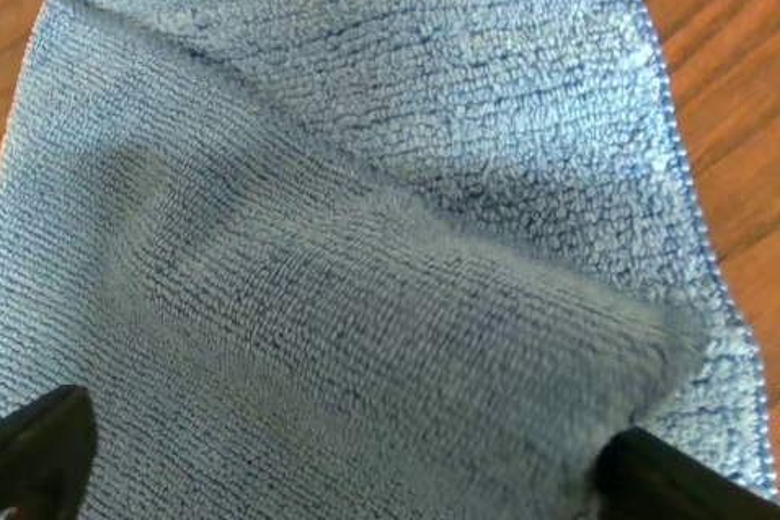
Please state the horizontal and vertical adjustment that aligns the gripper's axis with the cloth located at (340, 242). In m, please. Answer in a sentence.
Go 0.006 m to the right and 0.025 m up.
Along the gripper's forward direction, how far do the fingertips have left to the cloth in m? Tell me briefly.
About 0.019 m along the axis.
